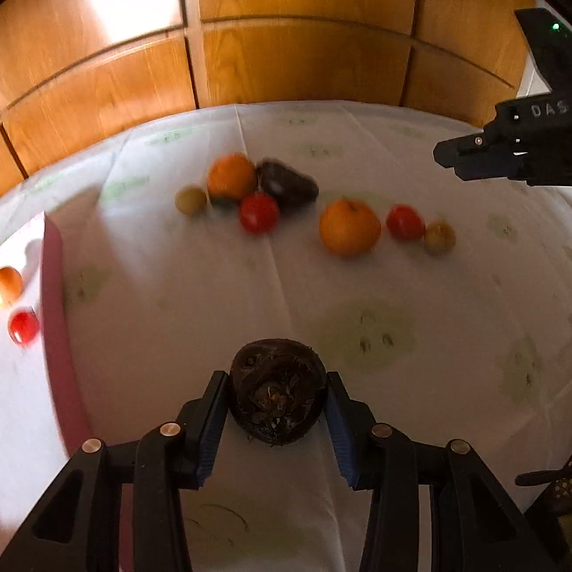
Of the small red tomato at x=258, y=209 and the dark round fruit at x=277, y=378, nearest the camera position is the dark round fruit.
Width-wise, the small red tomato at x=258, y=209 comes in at 3 cm.
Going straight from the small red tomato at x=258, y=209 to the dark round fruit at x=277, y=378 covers 11 cm.
